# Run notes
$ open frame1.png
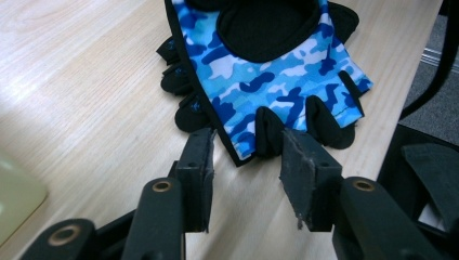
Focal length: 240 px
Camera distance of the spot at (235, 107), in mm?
116 mm.

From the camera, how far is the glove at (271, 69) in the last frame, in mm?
125 mm.

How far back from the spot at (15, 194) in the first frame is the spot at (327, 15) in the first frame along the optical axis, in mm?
35 mm.

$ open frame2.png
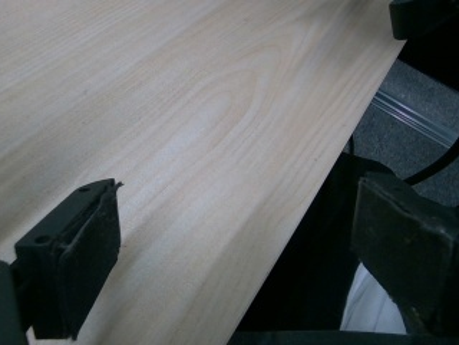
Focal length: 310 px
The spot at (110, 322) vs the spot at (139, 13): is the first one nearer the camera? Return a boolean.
True

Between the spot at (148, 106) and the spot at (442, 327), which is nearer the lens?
The spot at (442, 327).

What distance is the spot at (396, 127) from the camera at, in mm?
1204 mm.

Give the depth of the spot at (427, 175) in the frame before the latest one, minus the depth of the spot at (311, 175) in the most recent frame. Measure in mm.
37 mm.

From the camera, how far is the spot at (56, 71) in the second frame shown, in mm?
143 mm.

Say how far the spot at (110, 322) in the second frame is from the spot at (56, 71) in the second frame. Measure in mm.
116 mm.

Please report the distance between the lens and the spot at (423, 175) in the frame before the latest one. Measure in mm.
182 mm.

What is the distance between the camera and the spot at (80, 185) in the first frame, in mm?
113 mm.

